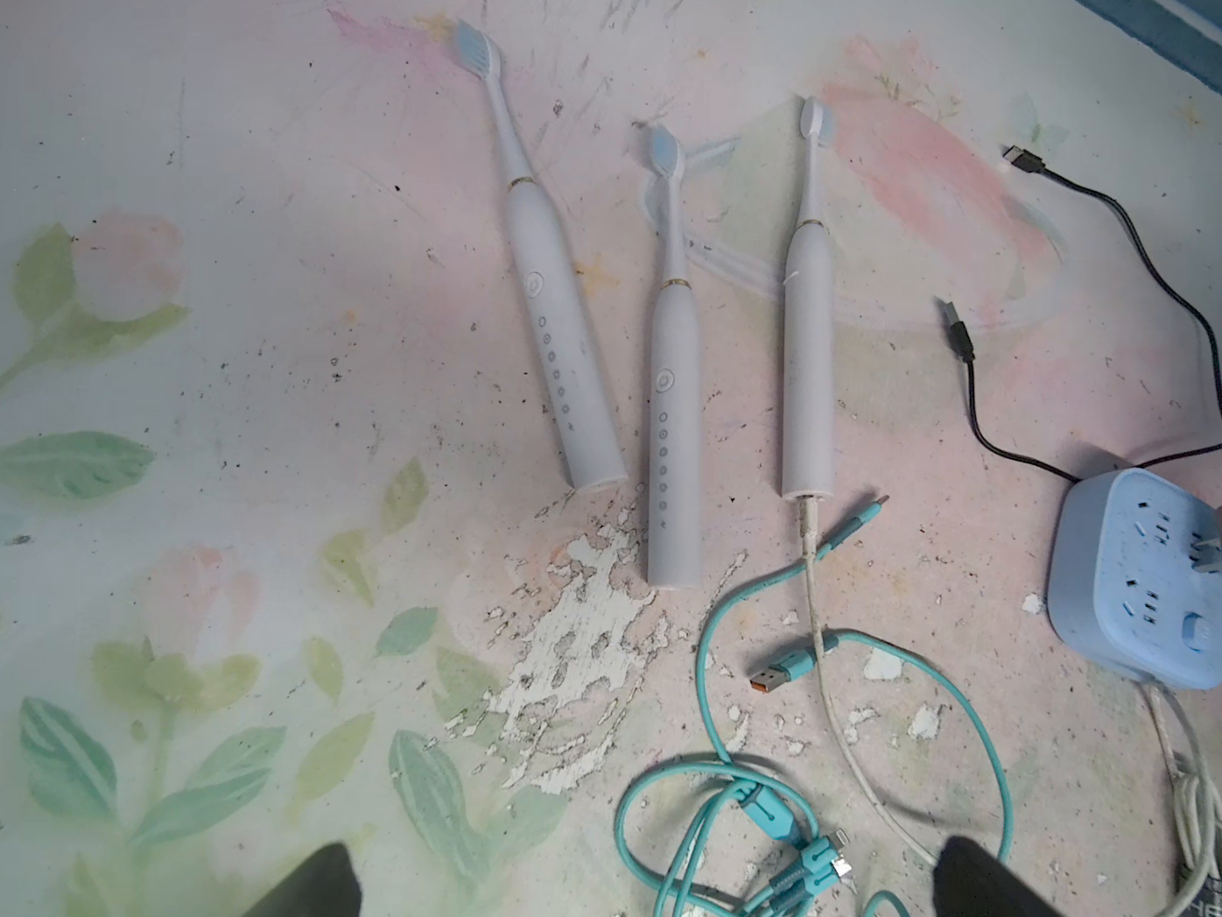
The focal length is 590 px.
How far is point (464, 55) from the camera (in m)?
0.280
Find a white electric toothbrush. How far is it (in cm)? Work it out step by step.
Location: (806, 395)
Endpoints: (807, 496), (812, 97)
Size in pixels = sqrt((812 - 807)^2 + (496 - 97)^2) = 399 px
Actual size ≈ 20.4 cm
Depth = focal length * actual size / size in pixels = 590 * 20.4 / 399 = 30.2 cm
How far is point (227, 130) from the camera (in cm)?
25.5
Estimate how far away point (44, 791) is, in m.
0.205
